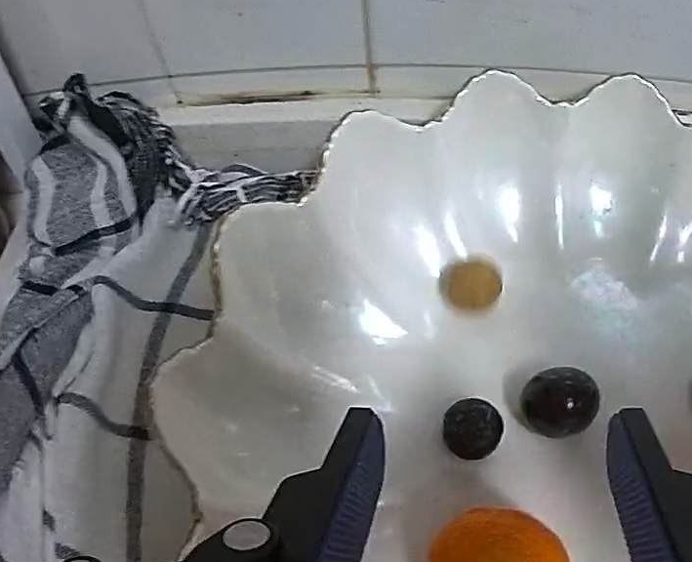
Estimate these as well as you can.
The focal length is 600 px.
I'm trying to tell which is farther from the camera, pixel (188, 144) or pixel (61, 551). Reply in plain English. Pixel (188, 144).
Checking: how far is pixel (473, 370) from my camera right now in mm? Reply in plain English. Around 225 millimetres.
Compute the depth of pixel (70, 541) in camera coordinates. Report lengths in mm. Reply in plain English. Maybe 208 millimetres.
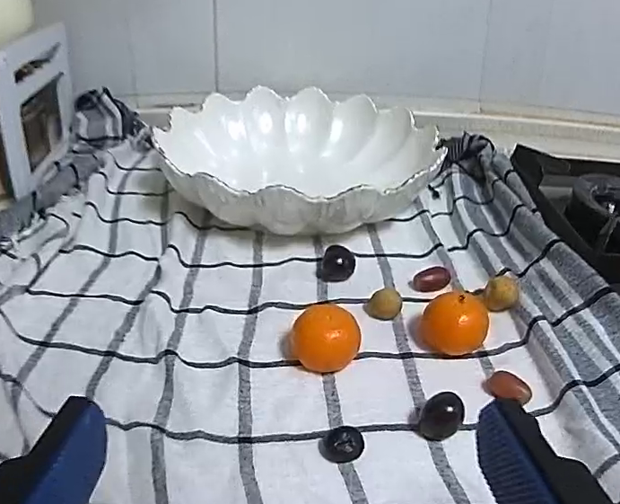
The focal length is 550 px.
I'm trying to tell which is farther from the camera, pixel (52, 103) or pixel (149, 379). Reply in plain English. Pixel (52, 103).
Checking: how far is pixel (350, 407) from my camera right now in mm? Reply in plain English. Around 326 millimetres.
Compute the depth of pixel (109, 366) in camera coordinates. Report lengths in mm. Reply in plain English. Maybe 344 millimetres.
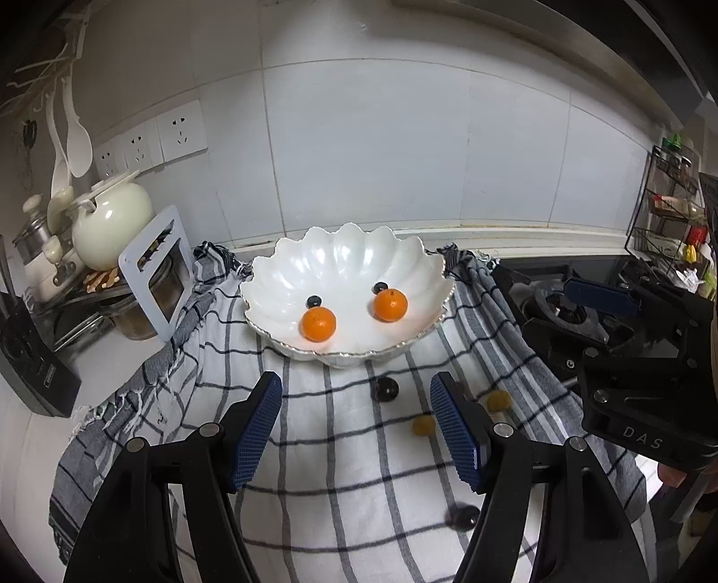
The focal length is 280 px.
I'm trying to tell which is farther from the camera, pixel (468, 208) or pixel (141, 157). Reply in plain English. Pixel (468, 208).
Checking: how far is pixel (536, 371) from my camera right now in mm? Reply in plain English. Around 265 millimetres.
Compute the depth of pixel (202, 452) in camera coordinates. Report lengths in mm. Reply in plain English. Maybe 63 millimetres.
